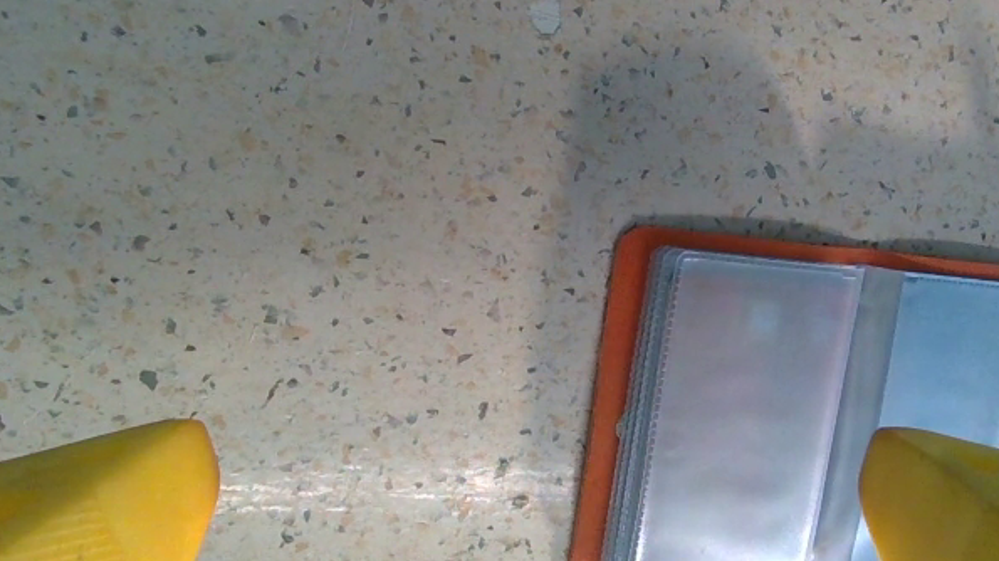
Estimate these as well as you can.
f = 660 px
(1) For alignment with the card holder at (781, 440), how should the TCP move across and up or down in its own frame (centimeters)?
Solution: Right 6.4 centimeters, down 5.6 centimeters.
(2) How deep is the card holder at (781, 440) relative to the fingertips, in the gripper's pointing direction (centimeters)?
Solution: Roughly 6.0 centimeters.
